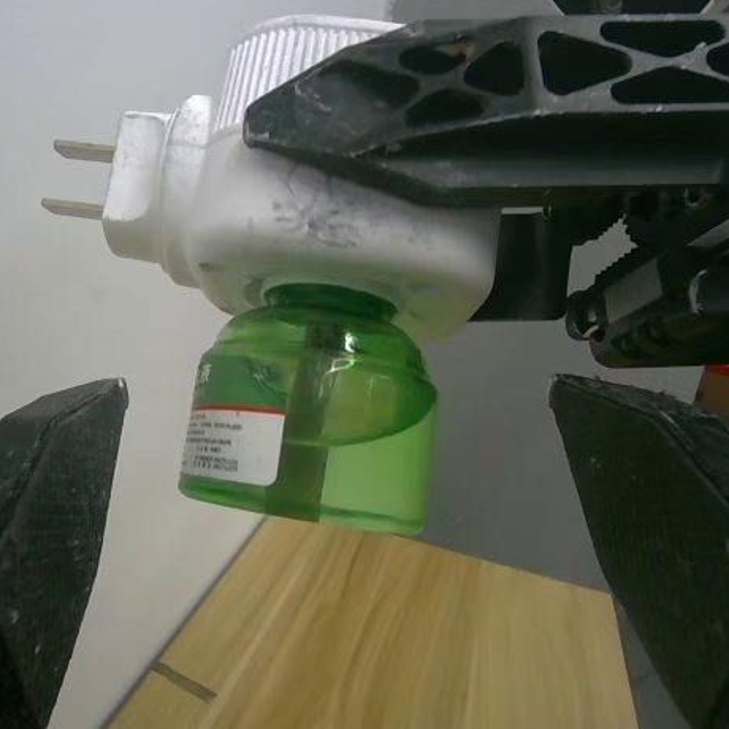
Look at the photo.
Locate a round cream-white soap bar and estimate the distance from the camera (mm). This image doesn't seem to have a round cream-white soap bar in it.
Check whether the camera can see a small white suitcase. No.
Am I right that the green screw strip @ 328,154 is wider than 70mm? I don't see any green screw strip in this image.
